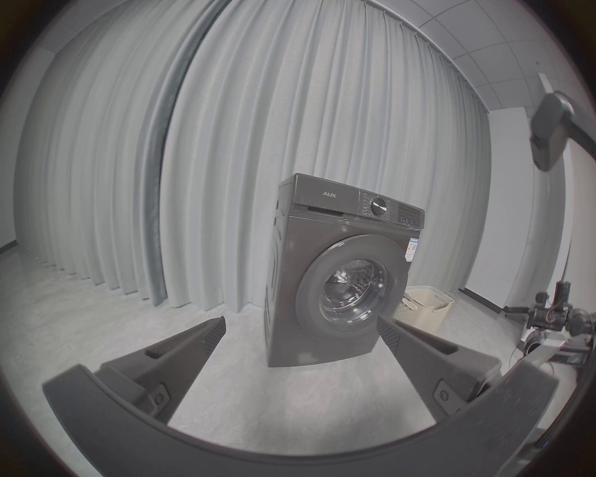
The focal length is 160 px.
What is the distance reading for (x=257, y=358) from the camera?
0.678 m

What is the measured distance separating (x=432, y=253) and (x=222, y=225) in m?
1.792

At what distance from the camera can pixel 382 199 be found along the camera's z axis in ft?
1.657

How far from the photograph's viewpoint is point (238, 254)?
2.918 ft

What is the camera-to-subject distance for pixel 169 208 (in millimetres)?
701

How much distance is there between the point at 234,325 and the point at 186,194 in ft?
2.660

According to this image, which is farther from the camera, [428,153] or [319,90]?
[428,153]

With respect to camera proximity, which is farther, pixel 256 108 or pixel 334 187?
pixel 256 108

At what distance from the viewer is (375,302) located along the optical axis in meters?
0.648

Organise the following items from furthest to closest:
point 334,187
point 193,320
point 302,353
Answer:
point 193,320 → point 302,353 → point 334,187

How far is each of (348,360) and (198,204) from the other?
1.161m

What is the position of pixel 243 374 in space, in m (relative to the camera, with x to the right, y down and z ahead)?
(-0.245, 0.620, 0.573)

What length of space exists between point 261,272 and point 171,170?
777mm

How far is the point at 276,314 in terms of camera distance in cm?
54.4

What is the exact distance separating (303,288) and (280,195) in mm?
402

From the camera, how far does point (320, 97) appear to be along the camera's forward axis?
0.764m

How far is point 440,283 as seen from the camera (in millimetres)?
1432

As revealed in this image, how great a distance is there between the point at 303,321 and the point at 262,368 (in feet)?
1.247

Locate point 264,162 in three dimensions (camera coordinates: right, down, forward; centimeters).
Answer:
(-18.5, -42.2, 84.0)

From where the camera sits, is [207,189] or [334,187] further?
[207,189]

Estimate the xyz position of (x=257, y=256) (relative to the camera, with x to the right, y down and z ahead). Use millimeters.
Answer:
(-243, 113, 967)

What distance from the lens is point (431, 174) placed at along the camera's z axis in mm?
1022

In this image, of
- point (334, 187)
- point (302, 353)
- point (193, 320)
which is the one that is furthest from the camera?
point (193, 320)
